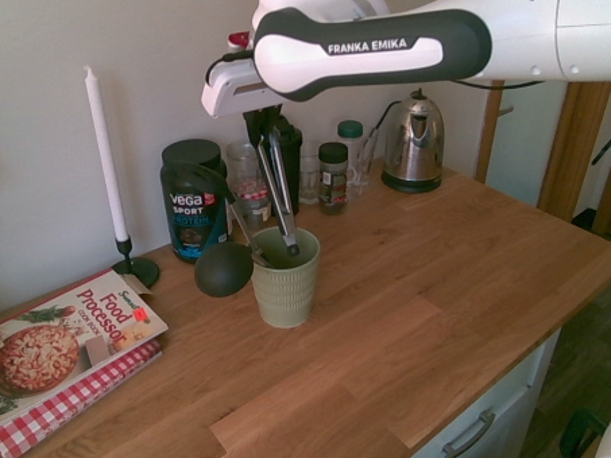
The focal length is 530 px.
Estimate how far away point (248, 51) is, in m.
0.71
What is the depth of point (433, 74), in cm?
47.9
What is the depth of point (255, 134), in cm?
84.1
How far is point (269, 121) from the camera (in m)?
0.83
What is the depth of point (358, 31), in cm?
50.0
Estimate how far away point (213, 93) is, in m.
0.72
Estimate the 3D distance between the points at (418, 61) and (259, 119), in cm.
37.3
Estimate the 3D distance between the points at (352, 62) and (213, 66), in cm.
24.0
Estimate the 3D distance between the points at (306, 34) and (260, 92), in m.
0.23
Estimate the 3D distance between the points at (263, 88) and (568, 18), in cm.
42.2
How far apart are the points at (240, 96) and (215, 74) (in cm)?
5.3
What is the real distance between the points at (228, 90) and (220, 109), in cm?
3.4
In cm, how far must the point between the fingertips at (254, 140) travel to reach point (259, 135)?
2.3
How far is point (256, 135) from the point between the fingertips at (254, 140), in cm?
2.9
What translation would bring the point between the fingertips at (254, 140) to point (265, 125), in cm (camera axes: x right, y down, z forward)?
1.9, -2.0, -3.7
